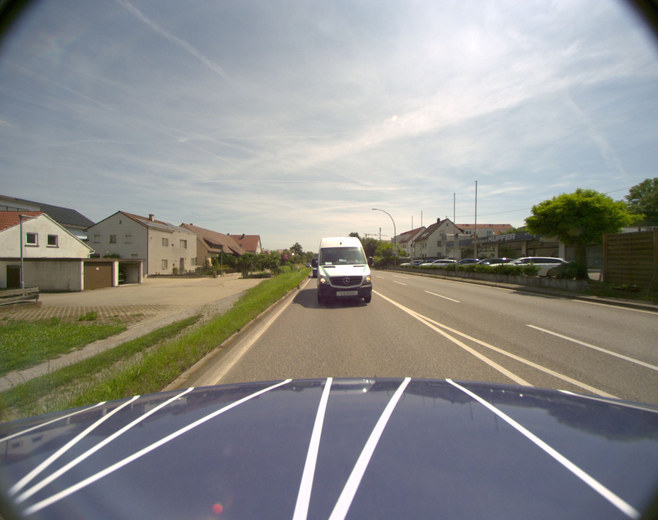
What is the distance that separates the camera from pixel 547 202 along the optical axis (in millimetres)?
10430

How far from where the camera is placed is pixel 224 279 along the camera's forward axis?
101 ft

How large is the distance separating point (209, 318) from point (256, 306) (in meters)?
2.57

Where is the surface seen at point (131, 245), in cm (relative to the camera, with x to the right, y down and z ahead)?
(-2817, -243, 3275)

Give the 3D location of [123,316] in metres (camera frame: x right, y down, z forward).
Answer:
(-8.29, 2.14, 9.25)

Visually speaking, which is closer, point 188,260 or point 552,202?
point 552,202

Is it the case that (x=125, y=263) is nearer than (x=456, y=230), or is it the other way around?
(x=125, y=263)

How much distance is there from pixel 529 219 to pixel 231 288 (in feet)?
64.1

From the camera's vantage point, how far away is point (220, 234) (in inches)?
2569

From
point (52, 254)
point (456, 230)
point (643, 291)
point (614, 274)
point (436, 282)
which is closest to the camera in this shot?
point (643, 291)

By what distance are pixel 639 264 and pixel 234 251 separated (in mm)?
66203

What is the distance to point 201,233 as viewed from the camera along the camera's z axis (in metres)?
52.6

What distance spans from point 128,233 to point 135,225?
63.1 inches

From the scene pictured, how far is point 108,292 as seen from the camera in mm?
17746

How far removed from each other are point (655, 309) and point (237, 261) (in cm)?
5136

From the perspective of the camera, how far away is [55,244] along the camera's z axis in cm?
2175

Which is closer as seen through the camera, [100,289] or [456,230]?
[100,289]

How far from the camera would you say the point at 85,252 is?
2356cm

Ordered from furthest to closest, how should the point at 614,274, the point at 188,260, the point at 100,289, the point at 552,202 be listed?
the point at 188,260 > the point at 100,289 > the point at 552,202 > the point at 614,274

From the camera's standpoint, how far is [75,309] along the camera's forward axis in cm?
1087

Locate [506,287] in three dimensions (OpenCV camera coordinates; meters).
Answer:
(9.13, 1.29, 11.97)

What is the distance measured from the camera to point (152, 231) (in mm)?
32865

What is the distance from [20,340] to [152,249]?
106ft
